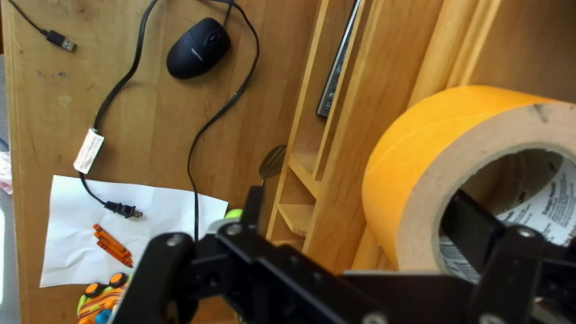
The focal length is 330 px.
- Hauling the black mouse over to the tape, which side of the black mouse is the trailing side, right or left?
[a] left
[b] right
- a
- Looking at a transparency of this image from its reverse side, is the tape to the left or right?
[a] right
[b] left
- b
- Which way should the wrist camera pan, right or left, to bring the black mouse to the middle of the image?
[a] left
[b] right
- a
- If depth keying removed only the more distant of the black mouse and the tape, would the tape disappear from the picture?
[a] yes
[b] no
- b
